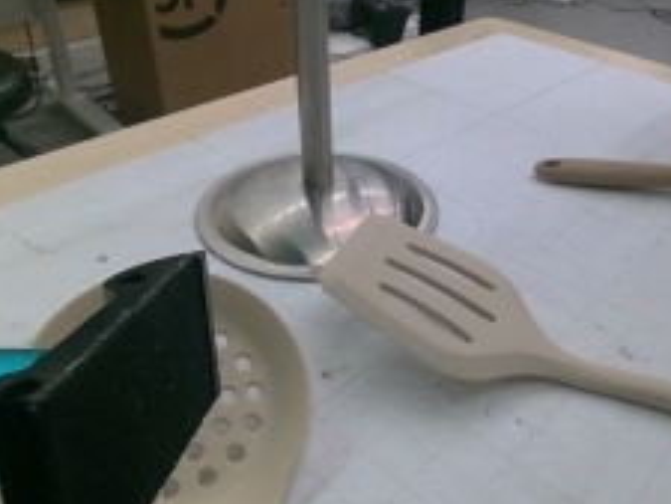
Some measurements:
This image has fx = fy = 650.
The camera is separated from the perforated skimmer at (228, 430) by twenty-six centimetres.
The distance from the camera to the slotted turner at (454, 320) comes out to twenty-eight centimetres.
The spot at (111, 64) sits one hundred eighty-nine centimetres from the camera.
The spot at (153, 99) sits one hundred eighty-one centimetres from the camera.
